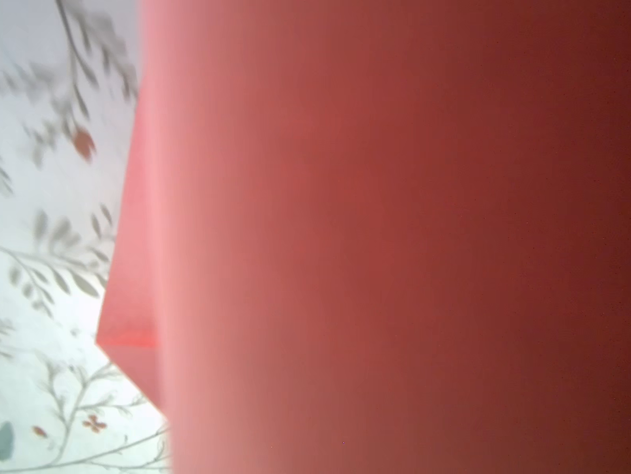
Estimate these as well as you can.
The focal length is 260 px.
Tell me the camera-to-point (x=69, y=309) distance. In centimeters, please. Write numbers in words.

ten centimetres

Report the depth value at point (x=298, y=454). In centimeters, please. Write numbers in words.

six centimetres

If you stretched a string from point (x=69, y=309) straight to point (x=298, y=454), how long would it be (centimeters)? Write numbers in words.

twelve centimetres

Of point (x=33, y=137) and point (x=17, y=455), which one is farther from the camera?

point (x=17, y=455)

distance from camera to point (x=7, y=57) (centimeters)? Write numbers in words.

seven centimetres

